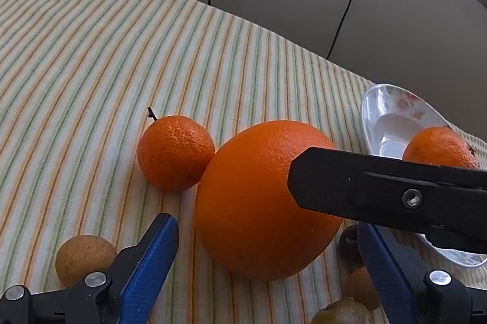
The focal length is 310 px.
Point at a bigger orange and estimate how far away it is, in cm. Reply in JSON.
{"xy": [251, 227], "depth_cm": 10.4}
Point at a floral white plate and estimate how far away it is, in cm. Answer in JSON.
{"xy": [392, 113], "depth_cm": 25.6}
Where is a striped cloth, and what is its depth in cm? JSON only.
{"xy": [12, 124], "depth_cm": 11.6}
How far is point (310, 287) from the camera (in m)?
0.14
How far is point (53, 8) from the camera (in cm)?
17.1
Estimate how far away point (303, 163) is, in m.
0.09
